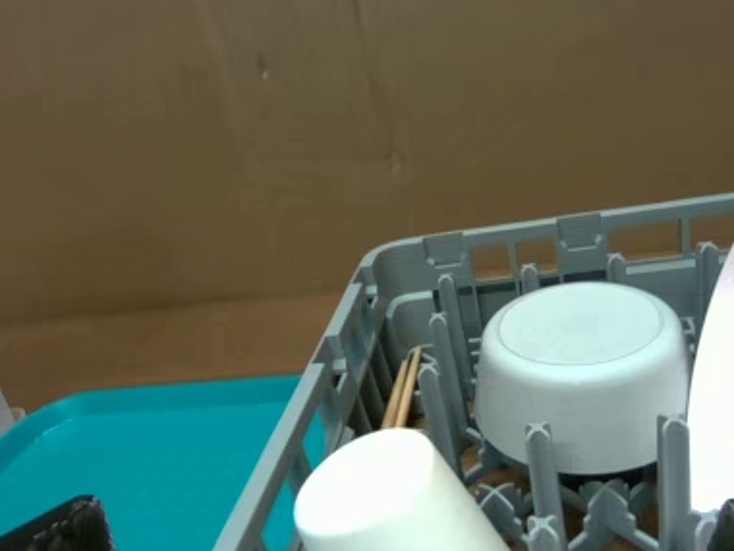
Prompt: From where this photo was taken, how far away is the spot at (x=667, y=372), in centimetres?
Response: 26.9

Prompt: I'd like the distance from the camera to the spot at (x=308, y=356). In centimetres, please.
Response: 55.6

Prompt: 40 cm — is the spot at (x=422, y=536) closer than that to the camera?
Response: yes

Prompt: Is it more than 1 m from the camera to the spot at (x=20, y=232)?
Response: no

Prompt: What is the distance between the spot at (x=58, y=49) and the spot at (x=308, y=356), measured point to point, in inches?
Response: 15.6

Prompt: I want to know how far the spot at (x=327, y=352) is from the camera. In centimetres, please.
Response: 34.5

